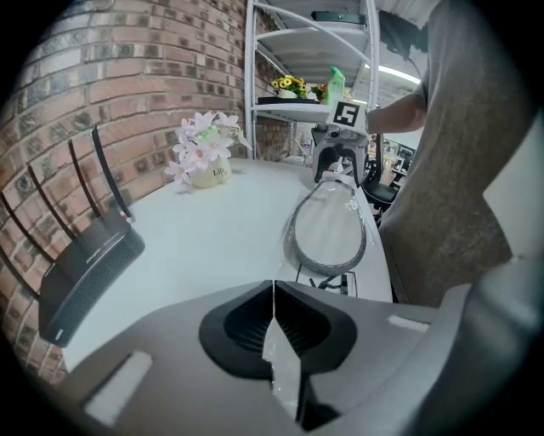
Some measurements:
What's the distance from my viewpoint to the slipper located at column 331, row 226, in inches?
8.7 in
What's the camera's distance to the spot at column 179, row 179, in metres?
0.262 m
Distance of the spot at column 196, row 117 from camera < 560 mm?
yes
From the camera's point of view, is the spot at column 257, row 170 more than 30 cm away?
yes
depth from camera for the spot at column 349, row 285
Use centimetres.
13.5 cm
